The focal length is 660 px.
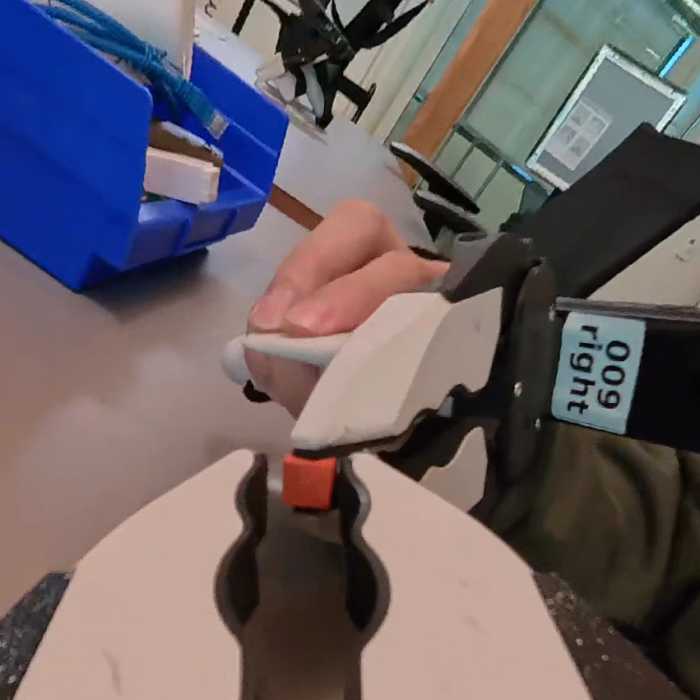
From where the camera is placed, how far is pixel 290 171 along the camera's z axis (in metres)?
0.878

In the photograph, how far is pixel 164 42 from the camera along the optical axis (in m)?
0.438

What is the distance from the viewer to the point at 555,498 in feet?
1.094

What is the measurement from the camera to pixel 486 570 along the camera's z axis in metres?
0.091

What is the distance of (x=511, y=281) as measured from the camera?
0.697 feet

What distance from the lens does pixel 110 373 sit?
30.4cm

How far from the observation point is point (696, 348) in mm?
221

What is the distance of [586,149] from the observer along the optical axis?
2.019 m

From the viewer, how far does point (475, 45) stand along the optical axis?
158.07 inches
